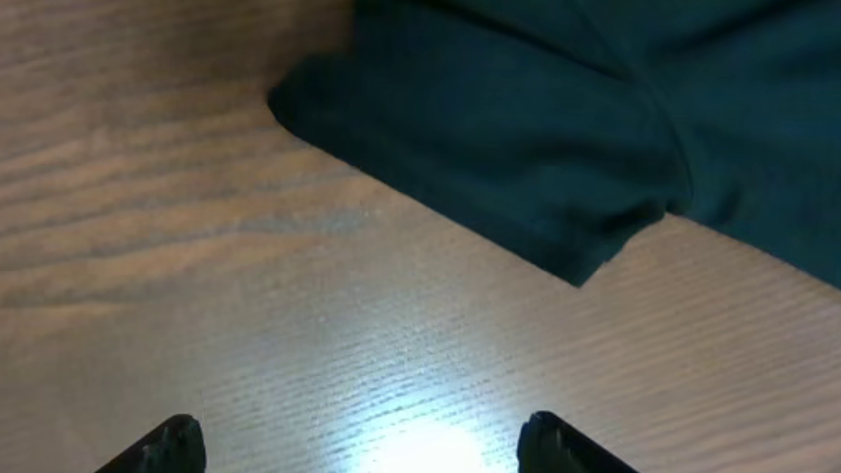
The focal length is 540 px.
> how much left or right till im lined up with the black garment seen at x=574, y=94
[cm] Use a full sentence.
Lining my fingers up with the black garment seen at x=574, y=94 takes a sideways move of 9.0 cm to the right.
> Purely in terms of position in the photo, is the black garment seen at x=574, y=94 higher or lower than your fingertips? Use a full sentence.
The black garment seen at x=574, y=94 is higher in the photo.
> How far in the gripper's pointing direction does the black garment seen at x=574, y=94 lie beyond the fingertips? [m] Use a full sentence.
Along the tool axis, the black garment seen at x=574, y=94 sits beyond the tool tip by 0.164 m.
